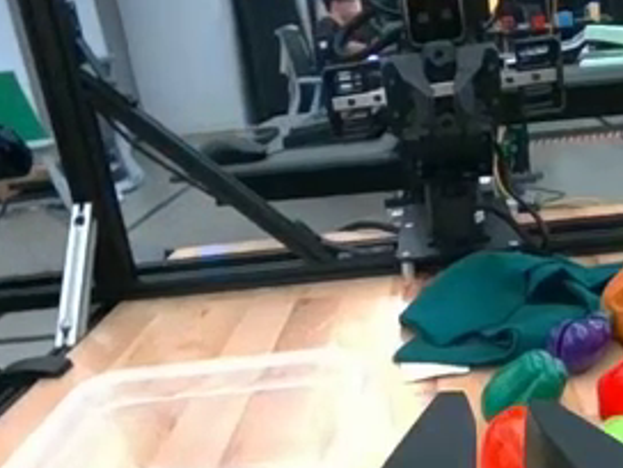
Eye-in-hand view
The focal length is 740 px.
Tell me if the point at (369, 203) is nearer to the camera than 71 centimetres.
No.
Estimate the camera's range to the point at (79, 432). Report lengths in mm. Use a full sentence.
The range from the camera to the point at (79, 432) is 418 millimetres.
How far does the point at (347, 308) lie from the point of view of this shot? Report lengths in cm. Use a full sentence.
The range from the camera to the point at (347, 308) is 68.2 centimetres.
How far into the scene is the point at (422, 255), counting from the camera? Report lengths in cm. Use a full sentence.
From the lens, the point at (422, 255) is about 73.0 centimetres away.
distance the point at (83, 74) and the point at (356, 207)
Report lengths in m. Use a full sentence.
distance from the point at (83, 74) to the point at (356, 207) is roughly 0.438 metres
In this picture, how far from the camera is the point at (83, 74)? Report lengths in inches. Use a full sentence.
Looking through the camera, the point at (83, 74) is about 29.9 inches away.
